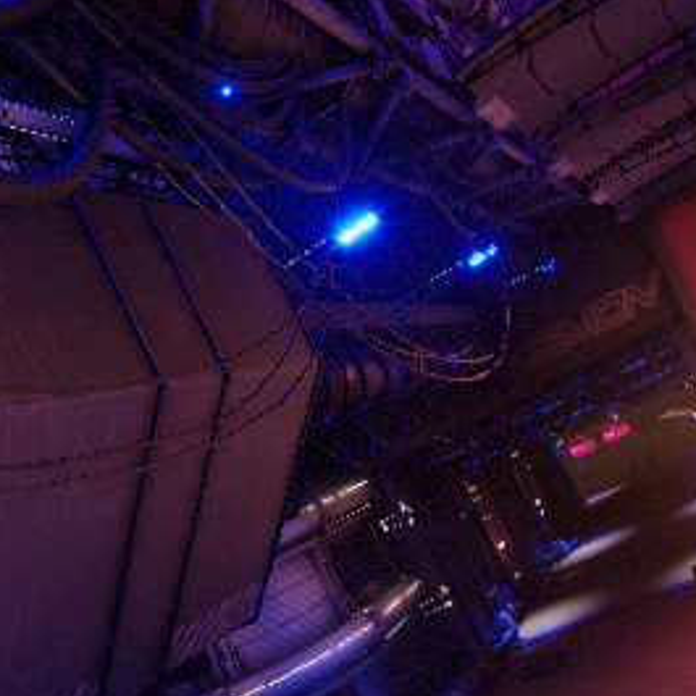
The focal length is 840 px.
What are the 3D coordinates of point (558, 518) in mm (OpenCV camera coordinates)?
(14276, 11829, 55584)

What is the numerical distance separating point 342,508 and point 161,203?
21079mm

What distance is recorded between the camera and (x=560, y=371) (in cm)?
3076

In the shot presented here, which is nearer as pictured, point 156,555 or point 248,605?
point 156,555

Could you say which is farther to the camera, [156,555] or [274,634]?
[274,634]

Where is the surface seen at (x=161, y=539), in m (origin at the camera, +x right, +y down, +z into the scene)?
(-2.53, 2.66, 11.23)

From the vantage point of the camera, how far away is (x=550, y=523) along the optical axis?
5080cm

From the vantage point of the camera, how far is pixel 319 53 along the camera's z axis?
12.3m

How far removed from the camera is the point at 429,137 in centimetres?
1692

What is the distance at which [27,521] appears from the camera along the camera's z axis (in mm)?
8755

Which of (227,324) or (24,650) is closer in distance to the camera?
(24,650)

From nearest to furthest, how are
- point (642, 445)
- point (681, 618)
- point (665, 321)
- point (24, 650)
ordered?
point (24, 650)
point (681, 618)
point (665, 321)
point (642, 445)

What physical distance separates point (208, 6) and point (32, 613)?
268 inches

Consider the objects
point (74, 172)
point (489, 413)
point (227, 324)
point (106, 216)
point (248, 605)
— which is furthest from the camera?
point (489, 413)

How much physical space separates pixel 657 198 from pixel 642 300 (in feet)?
15.7

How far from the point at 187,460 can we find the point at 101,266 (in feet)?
9.01

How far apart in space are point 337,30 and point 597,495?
61383 millimetres

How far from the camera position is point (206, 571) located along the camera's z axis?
1264 centimetres

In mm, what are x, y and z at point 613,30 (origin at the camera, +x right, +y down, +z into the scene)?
(3544, -4120, 11762)

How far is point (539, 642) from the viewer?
107ft

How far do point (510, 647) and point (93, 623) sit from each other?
26374 mm

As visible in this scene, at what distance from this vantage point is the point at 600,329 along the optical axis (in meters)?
30.3

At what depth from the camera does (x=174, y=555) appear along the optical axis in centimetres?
1166
